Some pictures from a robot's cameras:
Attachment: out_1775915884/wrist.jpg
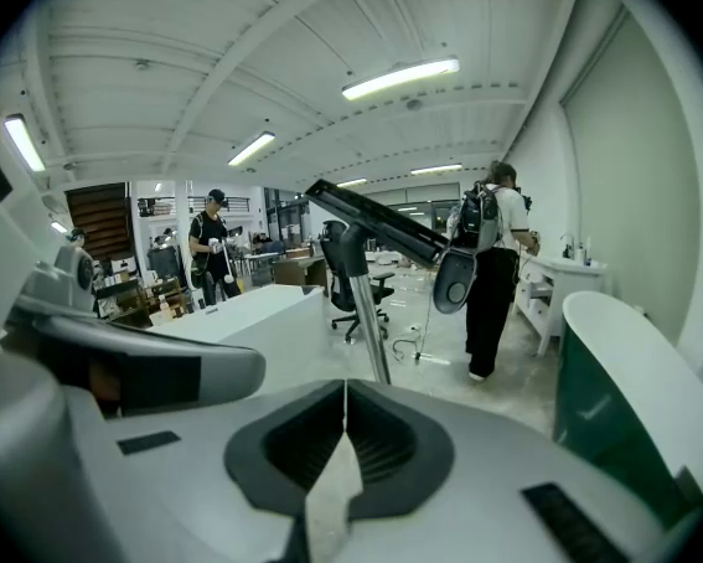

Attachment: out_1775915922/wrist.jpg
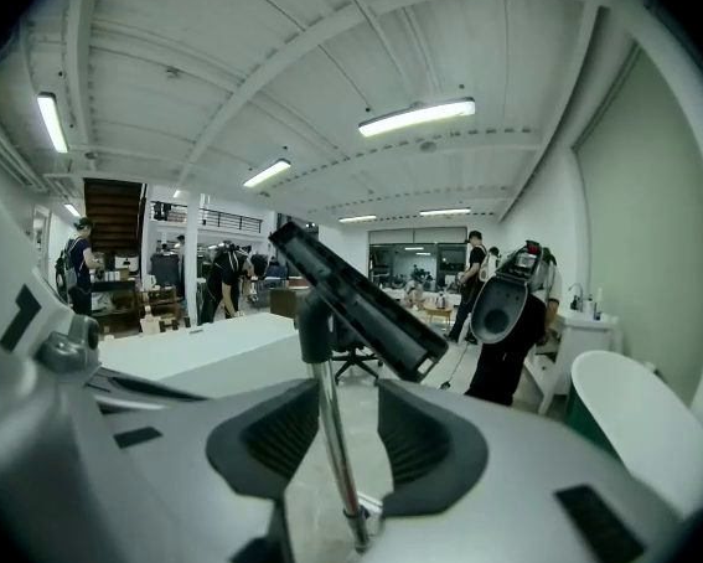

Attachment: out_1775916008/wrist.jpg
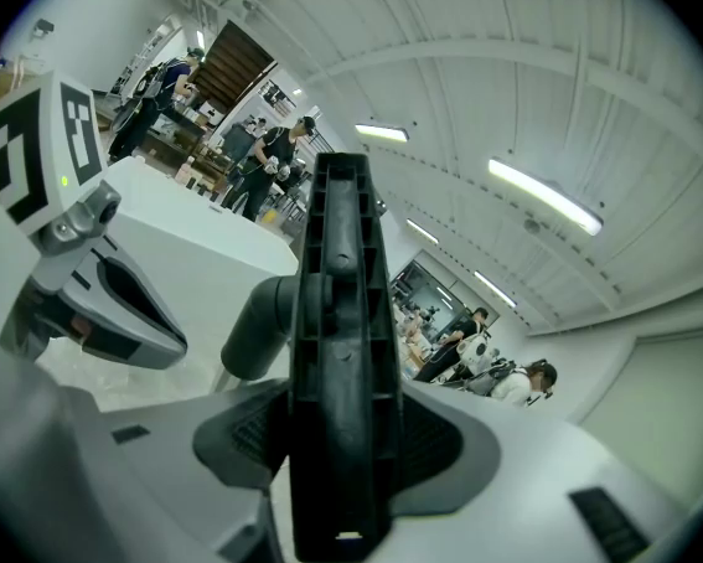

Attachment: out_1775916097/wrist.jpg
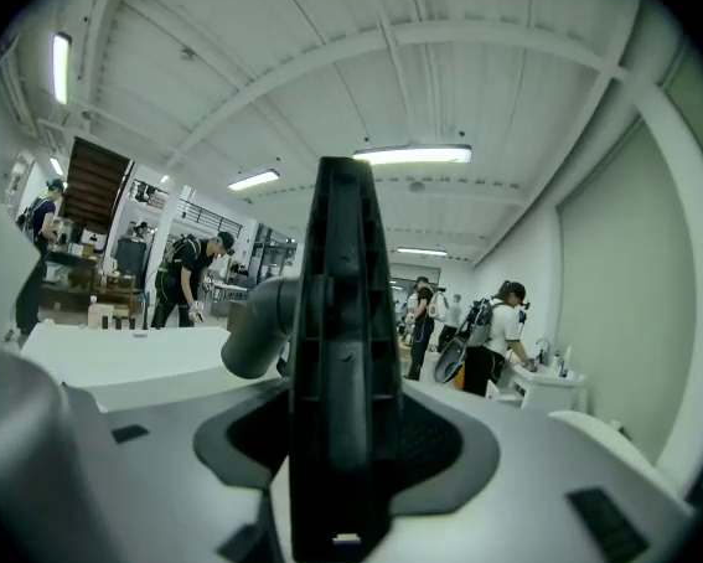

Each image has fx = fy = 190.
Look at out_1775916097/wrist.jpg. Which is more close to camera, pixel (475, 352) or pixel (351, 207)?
Pixel (351, 207)

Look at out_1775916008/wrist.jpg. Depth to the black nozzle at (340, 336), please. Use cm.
10cm

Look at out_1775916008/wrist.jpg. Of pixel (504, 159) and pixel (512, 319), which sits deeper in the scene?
Pixel (512, 319)

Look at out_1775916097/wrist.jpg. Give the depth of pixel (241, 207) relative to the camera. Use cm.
426cm

